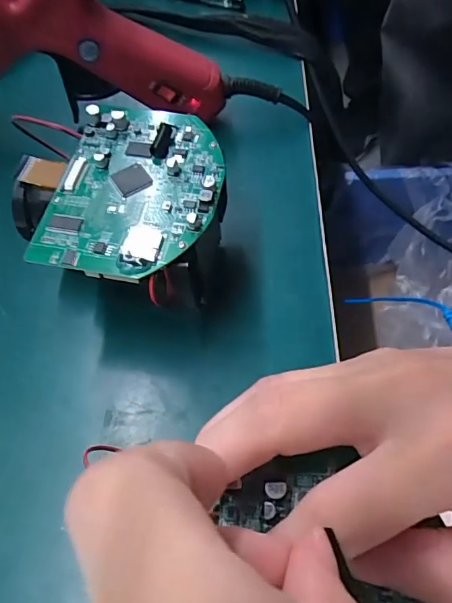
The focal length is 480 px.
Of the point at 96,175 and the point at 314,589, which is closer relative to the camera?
the point at 314,589

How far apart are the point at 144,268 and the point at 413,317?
0.782 m

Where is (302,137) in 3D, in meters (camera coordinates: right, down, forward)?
(0.050, -0.106, 0.311)

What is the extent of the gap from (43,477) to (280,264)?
0.161 meters

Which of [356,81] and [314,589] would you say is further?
[356,81]

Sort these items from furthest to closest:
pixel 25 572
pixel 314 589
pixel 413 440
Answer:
1. pixel 25 572
2. pixel 413 440
3. pixel 314 589

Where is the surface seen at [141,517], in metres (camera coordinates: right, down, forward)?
(-0.011, 0.029, 0.065)

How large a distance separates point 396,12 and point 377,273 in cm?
51.1

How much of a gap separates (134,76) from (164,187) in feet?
0.355

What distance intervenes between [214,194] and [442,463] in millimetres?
132

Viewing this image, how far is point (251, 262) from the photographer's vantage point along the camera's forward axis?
27.1cm

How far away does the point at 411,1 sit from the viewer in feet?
2.315

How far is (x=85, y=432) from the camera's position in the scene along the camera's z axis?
0.746 feet

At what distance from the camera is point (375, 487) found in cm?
11.9

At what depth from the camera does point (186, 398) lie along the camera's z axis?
0.758 feet

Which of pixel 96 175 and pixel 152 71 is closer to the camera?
pixel 96 175

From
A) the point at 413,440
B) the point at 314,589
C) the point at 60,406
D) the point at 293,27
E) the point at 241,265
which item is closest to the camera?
the point at 314,589

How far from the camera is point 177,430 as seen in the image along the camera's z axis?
0.224 meters

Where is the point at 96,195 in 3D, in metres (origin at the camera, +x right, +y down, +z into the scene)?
(-0.056, -0.046, 0.208)

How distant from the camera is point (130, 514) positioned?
66mm

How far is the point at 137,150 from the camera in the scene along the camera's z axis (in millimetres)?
220

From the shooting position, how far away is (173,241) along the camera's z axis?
0.194m

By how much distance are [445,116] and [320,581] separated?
955 millimetres
